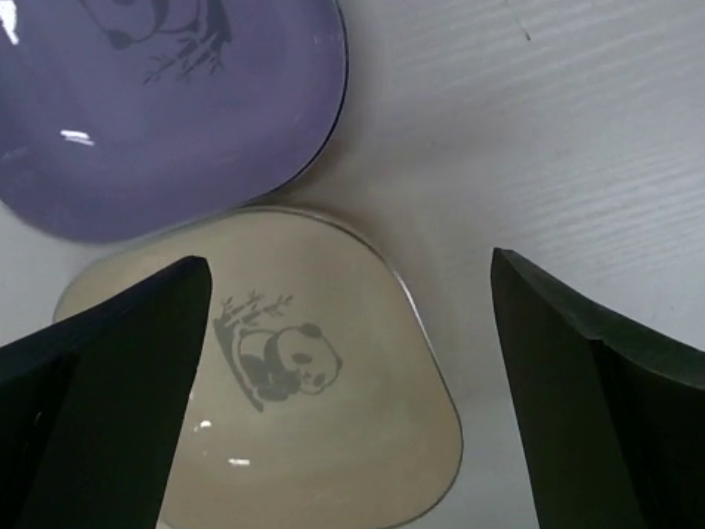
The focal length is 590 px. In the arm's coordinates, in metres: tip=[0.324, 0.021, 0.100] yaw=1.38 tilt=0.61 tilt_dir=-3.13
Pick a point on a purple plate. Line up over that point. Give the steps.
Purple plate: at (120, 34)
Going straight down, the gripper lands at: (384, 187)
Error right in the picture ≈ -0.096 m
Error up in the picture ≈ 0.057 m
Picture right, in the arm's axes = (cos(yaw), sin(yaw)) = (cos(1.38), sin(1.38)) = (0.190, 0.982)
Picture up, in the arm's axes = (-sin(yaw), cos(yaw)) = (-0.982, 0.190)
Move = error right × picture right + error up × picture up = -0.096 × (0.190, 0.982) + 0.057 × (-0.982, 0.190) = (-0.074, -0.083) m
Goal = tip + move = (0.324, 0.021) + (-0.074, -0.083) = (0.250, -0.062) m
Distance to move = √((-0.074)² + (-0.083)²) = 0.111 m
Lined up already (within 0.02 m)? 0.111 ≥ 0.02, so no
